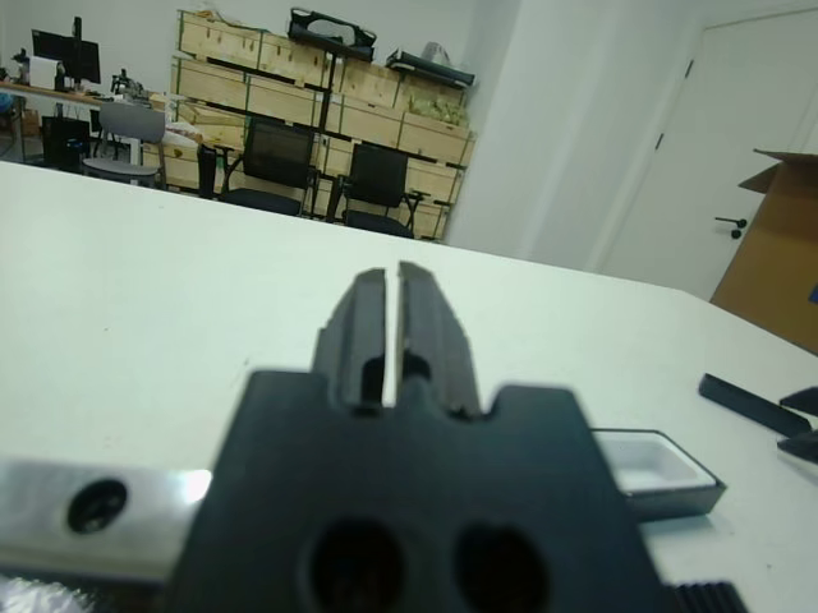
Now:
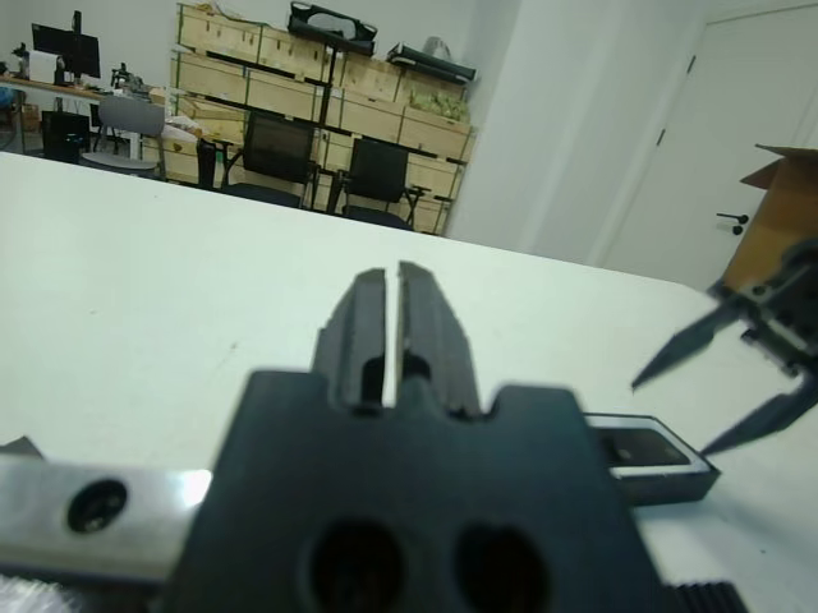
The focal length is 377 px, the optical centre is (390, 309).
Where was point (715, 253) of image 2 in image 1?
[713, 257]
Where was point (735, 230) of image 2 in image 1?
[734, 234]
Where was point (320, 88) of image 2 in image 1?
[319, 94]
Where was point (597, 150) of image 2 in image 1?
[596, 154]
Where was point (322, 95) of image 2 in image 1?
[322, 100]
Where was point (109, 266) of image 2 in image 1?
[118, 280]
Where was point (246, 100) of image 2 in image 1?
[246, 105]
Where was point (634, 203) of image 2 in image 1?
[633, 207]
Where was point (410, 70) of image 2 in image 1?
[410, 76]
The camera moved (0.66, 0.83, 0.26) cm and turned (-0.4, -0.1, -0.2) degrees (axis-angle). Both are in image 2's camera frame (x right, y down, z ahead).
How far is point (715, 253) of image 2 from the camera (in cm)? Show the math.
In image 1: (713, 257)
Lens distortion: small
Corrected for the turn = (713, 257) rotated by (0.4, 0.1, 0.2) degrees = (715, 255)
Disparity in y = 255 − 253 = 2 px, too small to triangulate
Depth by eye ≈ 194.8 cm
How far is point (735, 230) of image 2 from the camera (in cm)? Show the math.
In image 1: (734, 234)
Lens distortion: small
Corrected for the turn = (734, 234) rotated by (0.4, 0.1, 0.2) degrees = (736, 232)
Disparity in y = 232 − 230 = 2 px, too small to triangulate
Depth by eye ≈ 186.1 cm
